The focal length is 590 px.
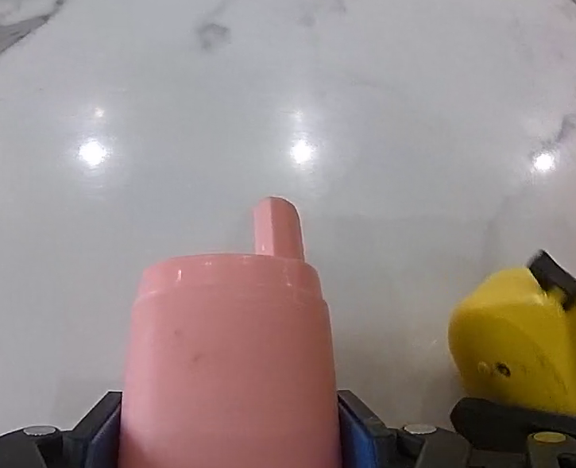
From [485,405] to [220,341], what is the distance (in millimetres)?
81

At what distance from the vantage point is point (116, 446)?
119 millimetres

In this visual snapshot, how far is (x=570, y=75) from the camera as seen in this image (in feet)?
0.891

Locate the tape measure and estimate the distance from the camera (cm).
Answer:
(527,354), 14.4 cm

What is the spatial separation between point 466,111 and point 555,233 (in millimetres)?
65

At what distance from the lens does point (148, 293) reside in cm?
13.3

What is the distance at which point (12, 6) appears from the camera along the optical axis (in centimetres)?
25.5

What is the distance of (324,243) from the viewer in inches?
8.00

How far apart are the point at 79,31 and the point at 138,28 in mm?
28

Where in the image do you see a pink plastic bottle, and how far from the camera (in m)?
(233, 410), 0.115 m

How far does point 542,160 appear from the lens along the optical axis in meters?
0.237

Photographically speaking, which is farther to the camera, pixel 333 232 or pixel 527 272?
pixel 333 232

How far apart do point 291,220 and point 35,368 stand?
0.092 metres

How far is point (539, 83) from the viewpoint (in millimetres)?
264

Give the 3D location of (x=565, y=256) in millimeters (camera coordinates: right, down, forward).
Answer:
(108, 8, 213)

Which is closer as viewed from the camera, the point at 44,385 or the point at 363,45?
the point at 44,385

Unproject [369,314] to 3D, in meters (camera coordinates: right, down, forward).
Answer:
(0.027, 0.026, 0.192)

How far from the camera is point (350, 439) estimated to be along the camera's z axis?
12.2 centimetres

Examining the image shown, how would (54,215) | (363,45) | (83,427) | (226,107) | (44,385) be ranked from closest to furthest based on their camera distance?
(83,427) → (44,385) → (54,215) → (226,107) → (363,45)

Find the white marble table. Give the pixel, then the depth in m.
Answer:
(233, 52), 0.248 m
